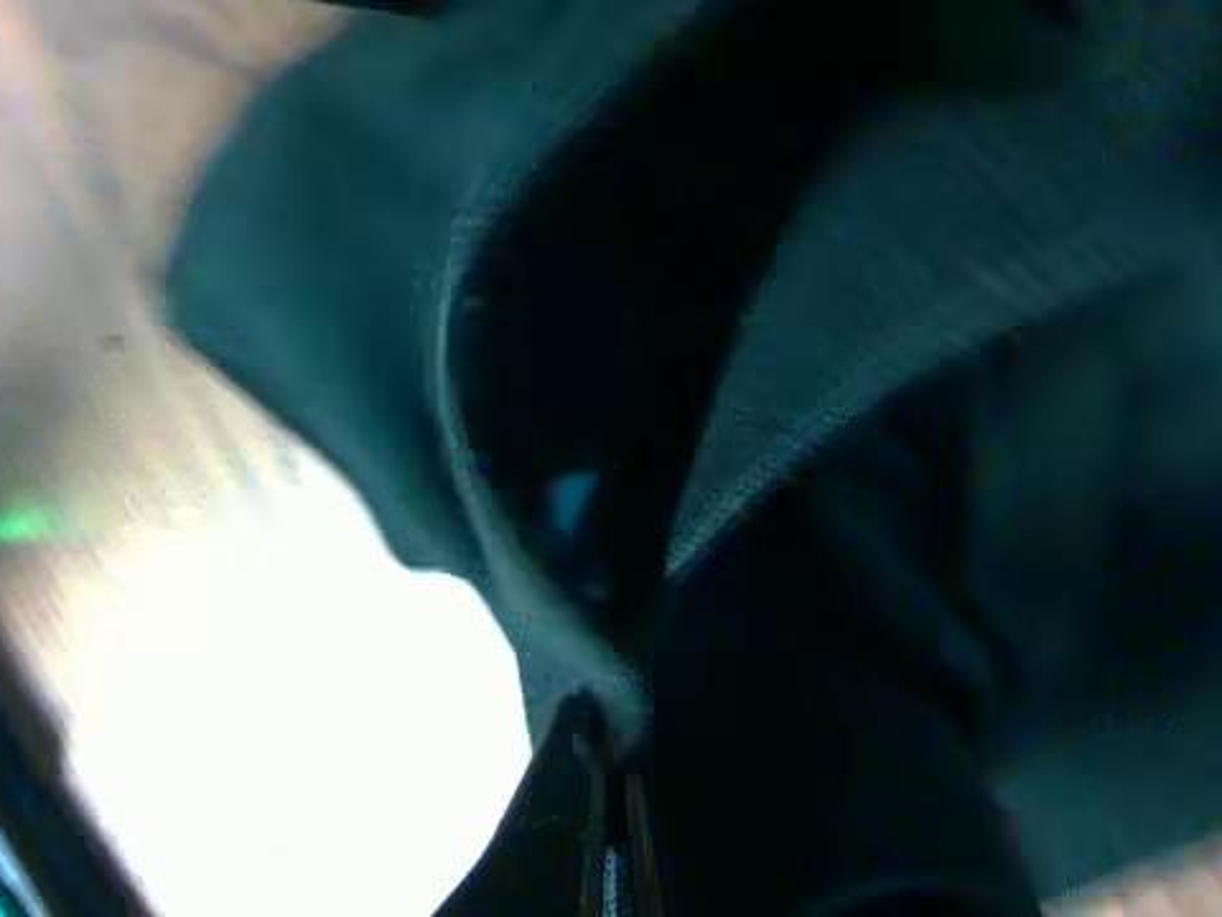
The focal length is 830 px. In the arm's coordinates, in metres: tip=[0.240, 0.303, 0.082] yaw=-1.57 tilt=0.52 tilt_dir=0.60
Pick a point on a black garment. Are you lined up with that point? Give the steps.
Black garment: at (673, 271)
Where the gripper would land: (735, 610)
Gap right in the image ≈ -0.013 m
Gap up in the image ≈ 0.074 m
Image right, in the arm's axes = (cos(yaw), sin(yaw)) = (cos(-1.57), sin(-1.57)) = (0.001, -1.000)
Image up, in the arm's axes = (-sin(yaw), cos(yaw)) = (1.000, 0.001)
Move = gap right · image right + gap up · image up = -0.013 · (0.001, -1.000) + 0.074 · (1.000, 0.001) = (0.074, 0.013) m
Target = tip + move = (0.240, 0.303) + (0.074, 0.013) = (0.314, 0.316) m
Length of the move = √(0.074² + 0.013²) = 0.075 m
Lined up (within 0.02 m)? 0.075 ≥ 0.02, so no
